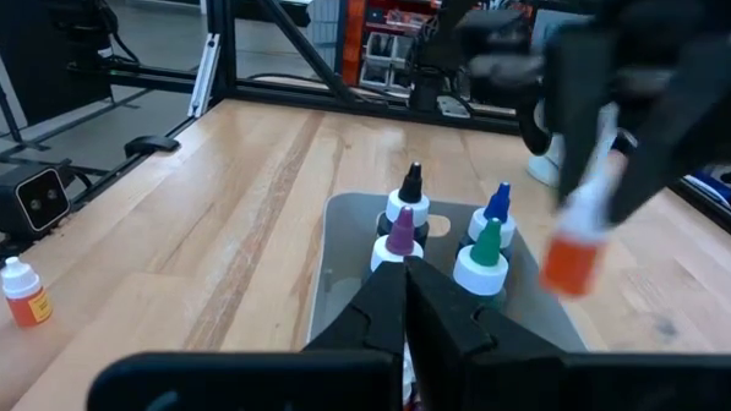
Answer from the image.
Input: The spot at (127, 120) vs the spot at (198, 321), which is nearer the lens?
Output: the spot at (198, 321)
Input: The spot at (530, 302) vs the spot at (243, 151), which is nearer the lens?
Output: the spot at (530, 302)
